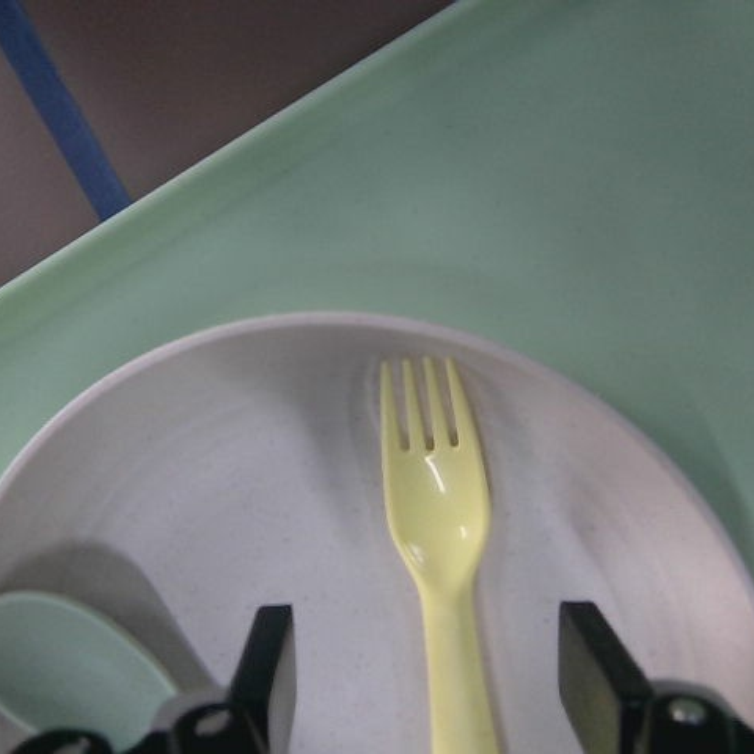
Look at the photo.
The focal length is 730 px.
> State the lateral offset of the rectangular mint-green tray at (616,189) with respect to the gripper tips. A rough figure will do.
Should be 5 cm to the right.
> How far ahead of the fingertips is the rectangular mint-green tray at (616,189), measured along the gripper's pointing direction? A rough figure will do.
Estimated 3 cm.
